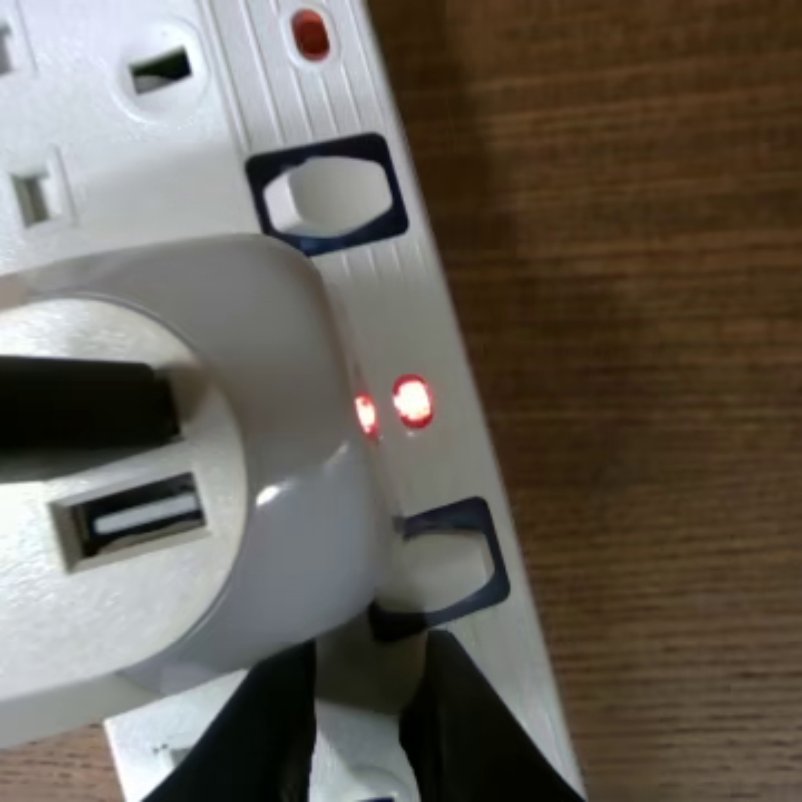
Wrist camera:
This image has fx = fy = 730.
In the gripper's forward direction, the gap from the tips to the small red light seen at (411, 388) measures 0.8 inches.
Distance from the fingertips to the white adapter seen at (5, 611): 1.8 inches.
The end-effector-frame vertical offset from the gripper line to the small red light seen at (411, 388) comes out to 1.2 inches up.
